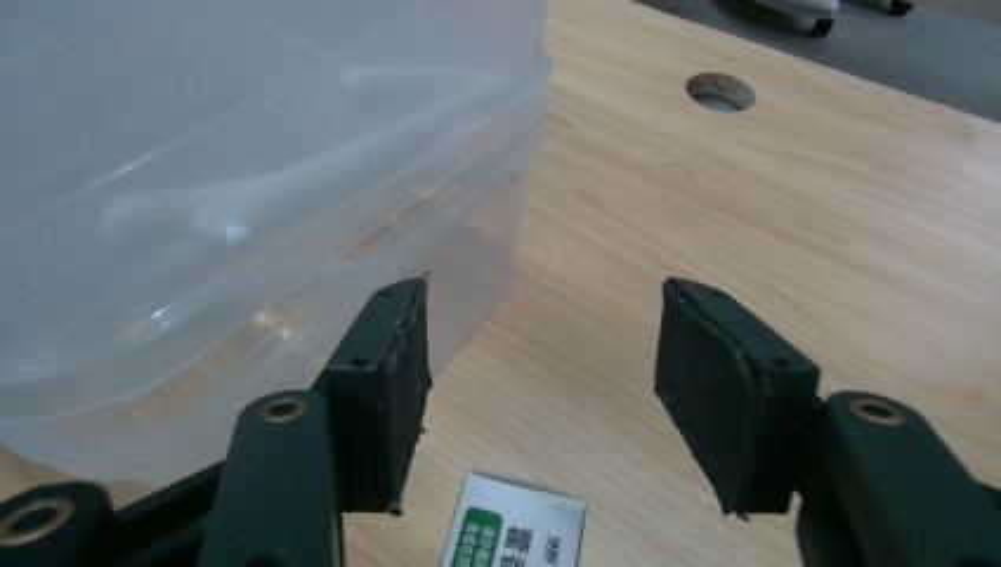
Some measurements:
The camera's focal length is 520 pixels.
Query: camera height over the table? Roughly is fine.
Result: 21 centimeters
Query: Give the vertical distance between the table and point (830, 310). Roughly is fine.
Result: 0 centimeters
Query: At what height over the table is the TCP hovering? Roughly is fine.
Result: 12 centimeters
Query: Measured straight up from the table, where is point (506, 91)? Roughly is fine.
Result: 12 centimeters
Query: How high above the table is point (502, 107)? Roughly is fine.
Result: 11 centimeters
